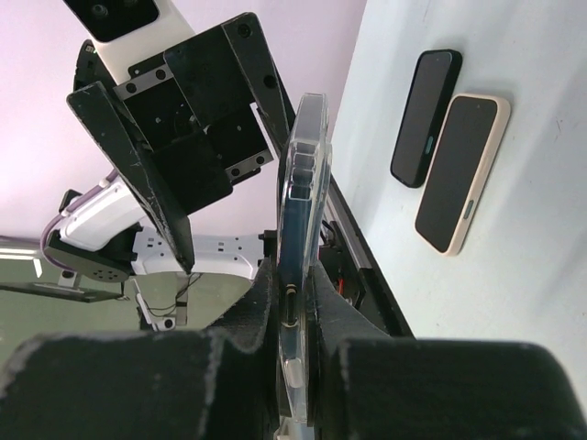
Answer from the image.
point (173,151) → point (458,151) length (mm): 255
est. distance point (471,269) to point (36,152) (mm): 841
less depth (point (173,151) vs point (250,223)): point (173,151)
